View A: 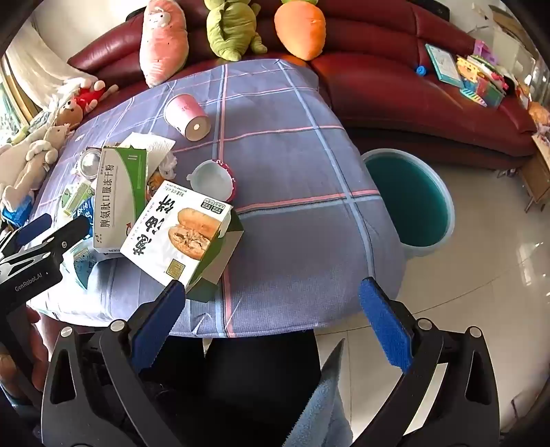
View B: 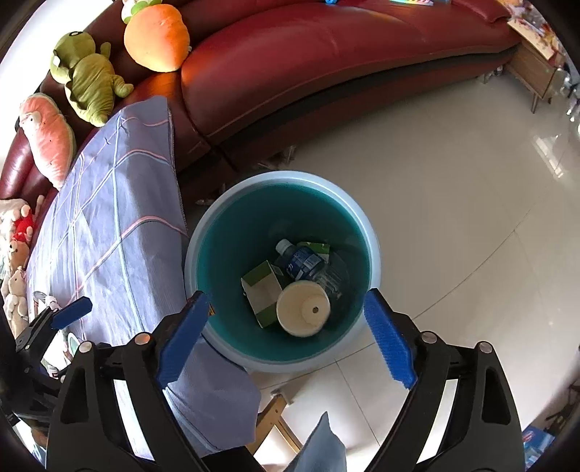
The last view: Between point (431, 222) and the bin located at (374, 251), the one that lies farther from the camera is point (431, 222).
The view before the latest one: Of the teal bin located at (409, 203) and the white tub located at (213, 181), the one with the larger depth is the teal bin.
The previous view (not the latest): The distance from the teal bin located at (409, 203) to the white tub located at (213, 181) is 44 centimetres.
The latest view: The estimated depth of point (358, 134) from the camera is 74 centimetres.
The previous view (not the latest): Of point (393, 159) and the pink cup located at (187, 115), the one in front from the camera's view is the pink cup located at (187, 115).
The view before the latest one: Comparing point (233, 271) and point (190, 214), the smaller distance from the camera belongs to point (190, 214).
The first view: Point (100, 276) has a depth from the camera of 22 centimetres.
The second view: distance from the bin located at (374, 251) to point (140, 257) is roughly 25 centimetres
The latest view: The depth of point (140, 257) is 21 centimetres.
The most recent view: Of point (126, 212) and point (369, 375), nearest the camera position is point (126, 212).
